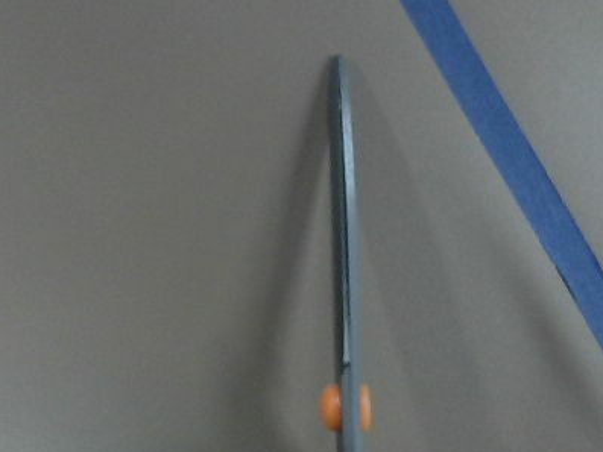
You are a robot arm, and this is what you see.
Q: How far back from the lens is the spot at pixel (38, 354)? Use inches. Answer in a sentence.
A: The depth of the spot at pixel (38, 354) is 6.7 inches.
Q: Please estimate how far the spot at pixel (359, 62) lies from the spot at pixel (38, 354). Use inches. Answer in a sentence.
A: Measured in 3D, the distance from the spot at pixel (359, 62) to the spot at pixel (38, 354) is 4.2 inches.
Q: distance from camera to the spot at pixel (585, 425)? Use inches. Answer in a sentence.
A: Looking through the camera, the spot at pixel (585, 425) is about 7.0 inches away.
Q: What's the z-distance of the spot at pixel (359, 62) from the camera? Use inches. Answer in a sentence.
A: From the look of it, the spot at pixel (359, 62) is 6.8 inches from the camera.
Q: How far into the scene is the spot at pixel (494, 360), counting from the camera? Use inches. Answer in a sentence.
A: The camera sees the spot at pixel (494, 360) at a depth of 6.9 inches.
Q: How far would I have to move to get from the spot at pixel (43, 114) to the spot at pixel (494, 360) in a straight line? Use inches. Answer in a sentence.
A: In the real scene, the spot at pixel (43, 114) and the spot at pixel (494, 360) are separated by 4.9 inches, point to point.
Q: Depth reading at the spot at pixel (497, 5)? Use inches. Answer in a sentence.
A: The camera is separated from the spot at pixel (497, 5) by 6.8 inches.
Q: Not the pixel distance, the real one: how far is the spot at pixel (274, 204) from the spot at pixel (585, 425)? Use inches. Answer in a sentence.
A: The distance separating the spot at pixel (274, 204) and the spot at pixel (585, 425) is roughly 3.8 inches.
